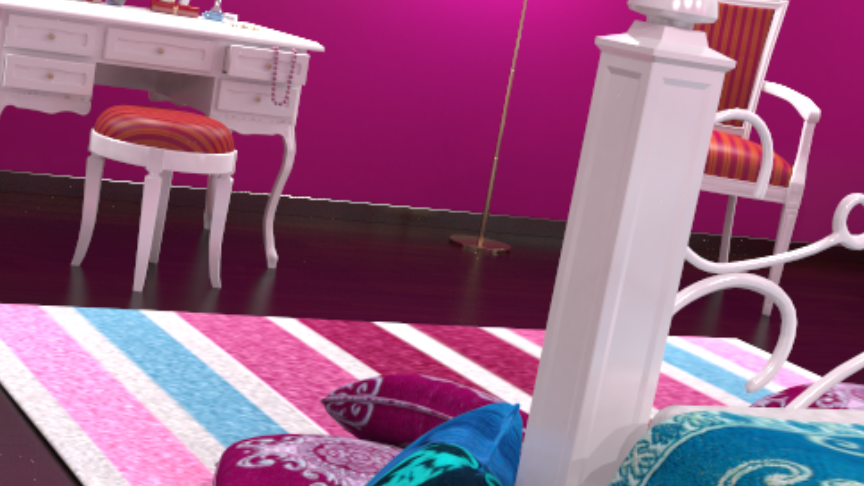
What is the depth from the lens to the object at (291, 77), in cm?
394.6
